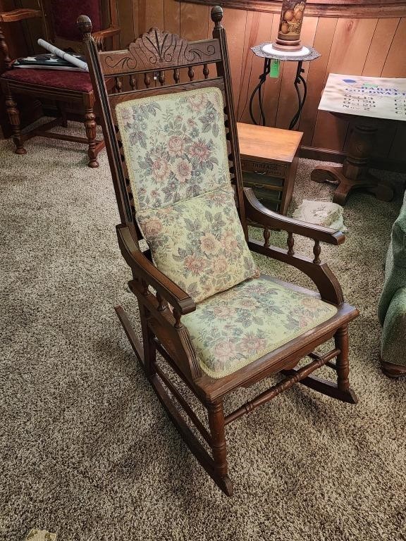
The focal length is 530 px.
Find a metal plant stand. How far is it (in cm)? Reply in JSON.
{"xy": [296, 82], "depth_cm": 306.1}
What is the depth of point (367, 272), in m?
2.429
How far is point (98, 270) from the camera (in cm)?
237.9
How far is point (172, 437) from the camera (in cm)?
173.6
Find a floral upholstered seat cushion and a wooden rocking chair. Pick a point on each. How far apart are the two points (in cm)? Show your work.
Floral upholstered seat cushion: pixel (251, 323), depth ≈ 156.2 cm
Wooden rocking chair: pixel (208, 242), depth ≈ 166.0 cm
Offset in the image plane ≈ 27.3 cm
Depth offset = 166.0 − 156.2 = 9.8 cm
Straight-line distance = √(offset in the image plane² + depth offset²) = √(27.3² + 9.8²) = 29.0 cm
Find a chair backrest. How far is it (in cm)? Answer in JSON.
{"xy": [163, 80], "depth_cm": 163.6}
